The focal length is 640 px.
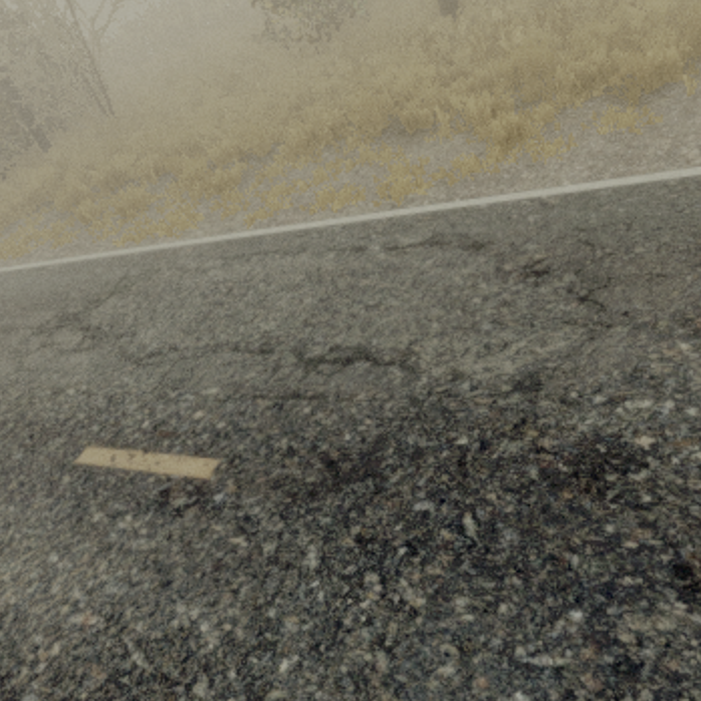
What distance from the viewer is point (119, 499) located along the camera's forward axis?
15.8 ft

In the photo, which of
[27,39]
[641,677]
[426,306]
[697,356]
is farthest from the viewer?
[27,39]

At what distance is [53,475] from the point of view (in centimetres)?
536

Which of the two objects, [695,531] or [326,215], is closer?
[695,531]

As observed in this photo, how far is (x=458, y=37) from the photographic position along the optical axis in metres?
11.0

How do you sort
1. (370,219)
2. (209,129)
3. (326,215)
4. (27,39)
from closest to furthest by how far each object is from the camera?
(370,219)
(326,215)
(209,129)
(27,39)

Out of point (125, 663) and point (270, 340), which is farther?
point (270, 340)

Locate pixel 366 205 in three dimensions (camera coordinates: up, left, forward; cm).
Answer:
(175, -19, 771)

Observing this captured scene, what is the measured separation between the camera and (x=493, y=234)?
5853 millimetres

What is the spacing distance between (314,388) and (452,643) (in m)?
2.30

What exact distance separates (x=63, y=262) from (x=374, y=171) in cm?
506

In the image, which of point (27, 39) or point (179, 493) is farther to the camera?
point (27, 39)

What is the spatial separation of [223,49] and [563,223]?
16.0 metres

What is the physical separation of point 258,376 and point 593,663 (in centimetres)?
334

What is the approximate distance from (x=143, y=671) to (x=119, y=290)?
540cm

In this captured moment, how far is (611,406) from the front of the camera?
381 cm

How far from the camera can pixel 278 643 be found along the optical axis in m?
3.43

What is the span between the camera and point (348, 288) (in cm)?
599

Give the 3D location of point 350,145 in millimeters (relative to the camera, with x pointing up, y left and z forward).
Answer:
(3049, 9, 9470)

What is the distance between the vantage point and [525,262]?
530 cm

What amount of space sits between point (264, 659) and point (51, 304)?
660 centimetres

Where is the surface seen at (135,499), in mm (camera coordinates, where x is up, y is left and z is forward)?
(-1090, 1590, 4735)

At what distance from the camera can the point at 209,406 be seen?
5.29 m
